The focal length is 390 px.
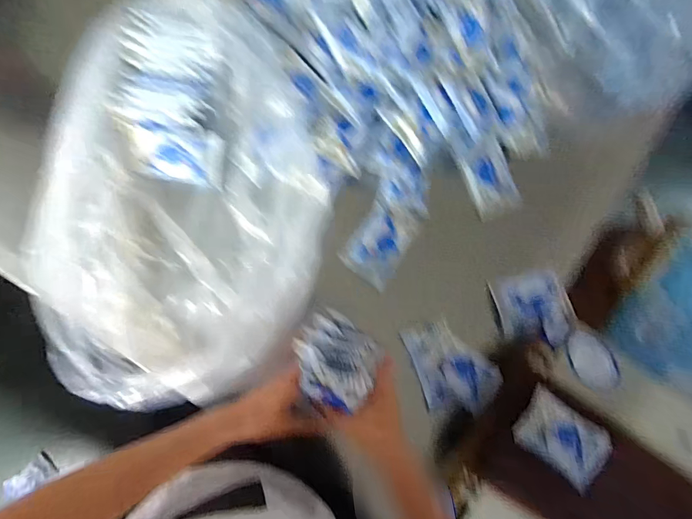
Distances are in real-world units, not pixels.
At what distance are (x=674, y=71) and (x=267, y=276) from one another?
0.804m

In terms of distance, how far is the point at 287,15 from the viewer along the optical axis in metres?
0.697

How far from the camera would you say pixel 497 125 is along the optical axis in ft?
2.288

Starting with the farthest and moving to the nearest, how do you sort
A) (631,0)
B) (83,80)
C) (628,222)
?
(628,222) → (631,0) → (83,80)

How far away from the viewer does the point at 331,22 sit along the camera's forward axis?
707 millimetres

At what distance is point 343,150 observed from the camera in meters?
0.672

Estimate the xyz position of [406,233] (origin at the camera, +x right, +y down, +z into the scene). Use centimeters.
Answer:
(10.8, -4.7, 70.0)

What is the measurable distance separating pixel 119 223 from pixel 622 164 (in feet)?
3.197

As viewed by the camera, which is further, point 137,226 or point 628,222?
point 628,222

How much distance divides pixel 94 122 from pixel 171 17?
0.199 m

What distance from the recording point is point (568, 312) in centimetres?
71.2

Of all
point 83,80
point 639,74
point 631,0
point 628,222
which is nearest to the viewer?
point 83,80

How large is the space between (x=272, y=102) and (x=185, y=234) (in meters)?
0.260

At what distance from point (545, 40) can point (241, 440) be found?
0.936 meters

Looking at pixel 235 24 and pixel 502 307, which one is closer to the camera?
pixel 235 24

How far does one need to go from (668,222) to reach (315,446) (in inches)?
39.03

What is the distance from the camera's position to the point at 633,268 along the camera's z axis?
3.272 ft

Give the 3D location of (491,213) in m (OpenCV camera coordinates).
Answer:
(0.273, -0.085, 0.733)

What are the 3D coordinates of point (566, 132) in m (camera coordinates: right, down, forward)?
(0.492, -0.282, 0.875)

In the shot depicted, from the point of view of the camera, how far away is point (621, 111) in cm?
76.5

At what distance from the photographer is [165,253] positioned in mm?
660

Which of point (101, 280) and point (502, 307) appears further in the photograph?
point (502, 307)

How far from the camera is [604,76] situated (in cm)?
75.6
